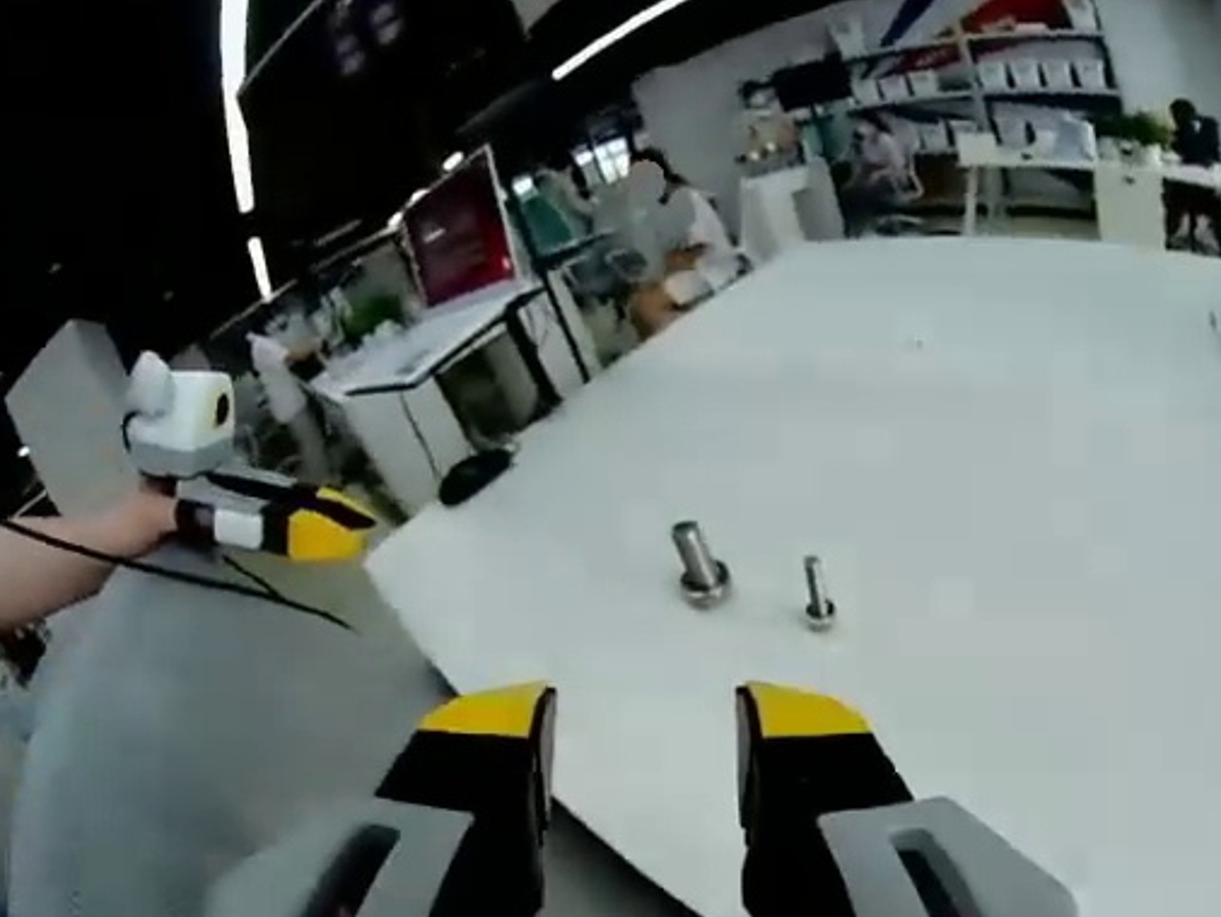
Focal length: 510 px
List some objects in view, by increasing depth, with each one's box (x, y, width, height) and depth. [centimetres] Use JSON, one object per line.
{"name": "silver metal screw", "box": [804, 555, 33, 77], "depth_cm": 29.3}
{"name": "silver metal screw", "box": [671, 521, 60, 87], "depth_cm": 34.4}
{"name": "black computer mouse", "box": [439, 449, 73, 58], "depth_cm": 65.4}
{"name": "white desk", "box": [309, 280, 287, 234], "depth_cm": 70.7}
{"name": "computer monitor", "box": [403, 147, 116, 159], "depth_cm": 81.4}
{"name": "white desk", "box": [738, 159, 107, 104], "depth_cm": 325.6}

